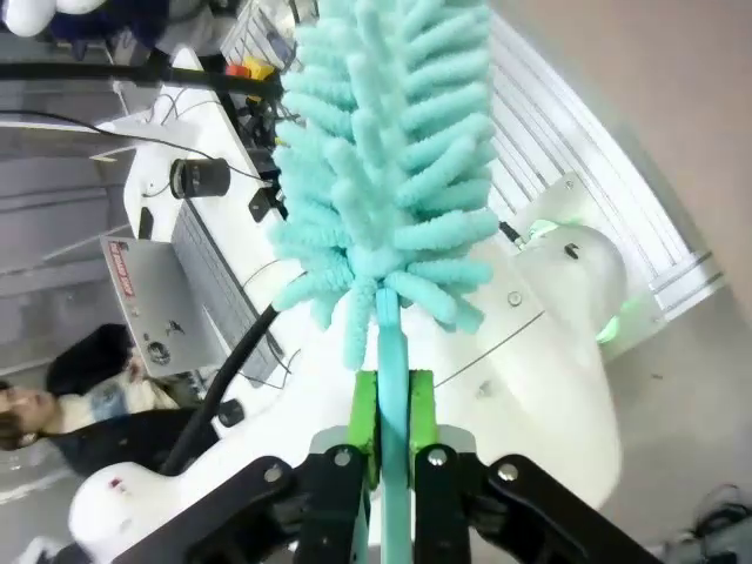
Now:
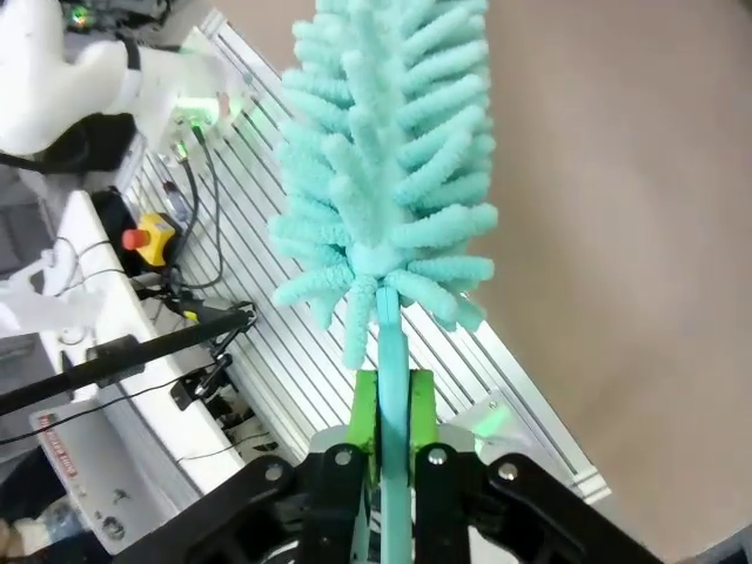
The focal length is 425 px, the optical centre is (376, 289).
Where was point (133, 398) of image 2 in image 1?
[208, 228]
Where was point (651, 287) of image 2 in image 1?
[689, 15]
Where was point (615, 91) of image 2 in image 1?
out of view
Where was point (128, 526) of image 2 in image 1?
[175, 355]
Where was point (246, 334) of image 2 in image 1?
hidden
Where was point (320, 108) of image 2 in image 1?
moved
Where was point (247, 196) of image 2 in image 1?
hidden
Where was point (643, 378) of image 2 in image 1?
[701, 94]
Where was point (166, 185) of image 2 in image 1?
[269, 35]
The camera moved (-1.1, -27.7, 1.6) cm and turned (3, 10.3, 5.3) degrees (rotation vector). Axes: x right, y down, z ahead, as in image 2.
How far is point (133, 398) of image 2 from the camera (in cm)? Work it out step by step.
In image 1: (208, 228)
Lens distortion: too large to triangulate
Depth ~ 77.2 cm
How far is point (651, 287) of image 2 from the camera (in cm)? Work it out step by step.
In image 1: (689, 15)
Lens distortion: too large to triangulate
Depth ~ 31.5 cm
